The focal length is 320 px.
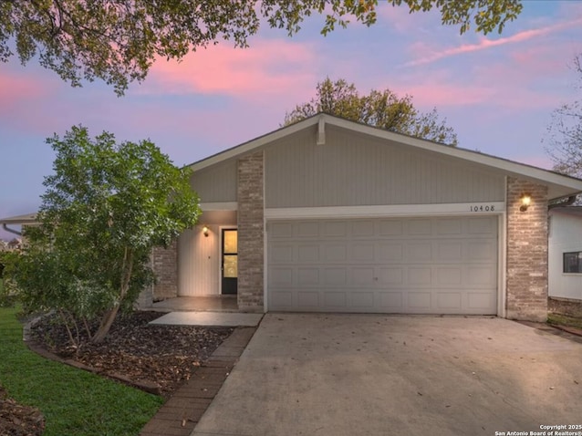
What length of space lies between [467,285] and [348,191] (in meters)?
3.55

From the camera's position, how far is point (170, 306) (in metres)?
8.40

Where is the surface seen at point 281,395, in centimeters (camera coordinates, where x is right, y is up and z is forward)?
(-11, -199, 365)

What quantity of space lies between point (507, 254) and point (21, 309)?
470 inches

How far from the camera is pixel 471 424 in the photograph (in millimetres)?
3077

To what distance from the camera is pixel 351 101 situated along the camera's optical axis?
18930mm

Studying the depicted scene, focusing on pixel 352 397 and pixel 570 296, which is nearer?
pixel 352 397

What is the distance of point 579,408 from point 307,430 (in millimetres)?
2911

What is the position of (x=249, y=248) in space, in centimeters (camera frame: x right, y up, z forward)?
(-101, -75, 792)

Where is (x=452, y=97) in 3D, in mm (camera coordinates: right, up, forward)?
(4970, 3708, 9965)

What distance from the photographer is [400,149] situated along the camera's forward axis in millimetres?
7650

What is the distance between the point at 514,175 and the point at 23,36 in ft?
34.1

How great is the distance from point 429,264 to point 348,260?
1.89 metres

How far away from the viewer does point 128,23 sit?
6182 millimetres

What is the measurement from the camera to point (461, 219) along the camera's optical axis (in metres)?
7.64

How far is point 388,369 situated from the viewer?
14.3ft

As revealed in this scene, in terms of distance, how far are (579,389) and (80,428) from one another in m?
5.36

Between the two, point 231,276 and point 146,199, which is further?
point 231,276

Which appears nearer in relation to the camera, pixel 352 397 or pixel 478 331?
pixel 352 397

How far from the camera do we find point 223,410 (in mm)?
3302

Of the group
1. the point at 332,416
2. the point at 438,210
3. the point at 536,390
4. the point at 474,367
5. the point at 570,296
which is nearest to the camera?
the point at 332,416

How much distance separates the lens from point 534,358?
486 centimetres

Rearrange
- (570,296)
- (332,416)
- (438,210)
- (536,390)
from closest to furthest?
(332,416) → (536,390) → (438,210) → (570,296)
